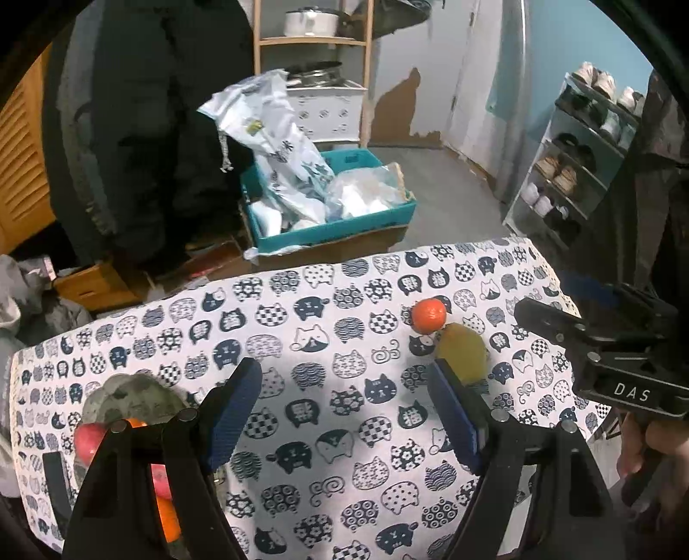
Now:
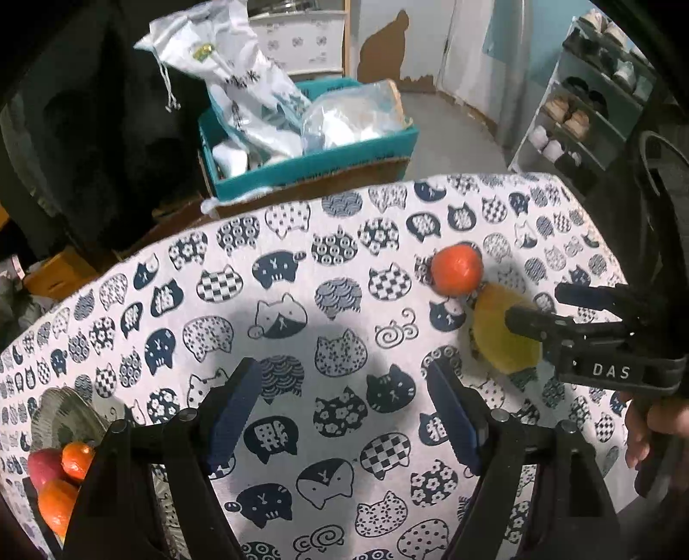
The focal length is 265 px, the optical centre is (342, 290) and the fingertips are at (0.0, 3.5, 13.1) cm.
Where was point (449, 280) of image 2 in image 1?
[423, 323]
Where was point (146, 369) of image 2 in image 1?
[213, 366]
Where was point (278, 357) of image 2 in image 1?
[309, 363]
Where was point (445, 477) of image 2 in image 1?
[416, 452]
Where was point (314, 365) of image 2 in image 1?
[332, 370]
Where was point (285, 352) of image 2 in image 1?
[314, 360]
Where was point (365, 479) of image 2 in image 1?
[360, 445]
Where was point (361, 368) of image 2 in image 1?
[361, 374]
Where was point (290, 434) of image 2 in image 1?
[314, 411]
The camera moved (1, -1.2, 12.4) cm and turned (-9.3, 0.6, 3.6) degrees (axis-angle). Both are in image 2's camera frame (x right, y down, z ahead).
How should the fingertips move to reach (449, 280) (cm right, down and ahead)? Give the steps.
Match in image 1: (423, 323)
Lens distortion: too large to triangulate
Estimated depth ≈ 21.1 cm
Right of the camera ≈ 9.0 cm
Down from the camera ≈ -0.9 cm
From the fingertips = (right, down, depth) - fingertips = (9.0, -0.9, 21.1) - (0.0, 3.5, 13.1) = (9.0, -4.4, 8.0) cm
Between the fingers? no
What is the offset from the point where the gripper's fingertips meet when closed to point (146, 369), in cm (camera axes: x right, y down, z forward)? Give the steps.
Match in image 1: (213, 366)
Lens distortion: too large to triangulate
Estimated depth ≈ 16.9 cm
Right of the camera ≈ -16.4 cm
Down from the camera ≈ 6.6 cm
From the fingertips = (right, down, depth) - fingertips = (-16.4, 6.6, 16.9) - (0.0, 3.5, 13.1) = (-16.4, 3.1, 3.8) cm
Between the fingers? no
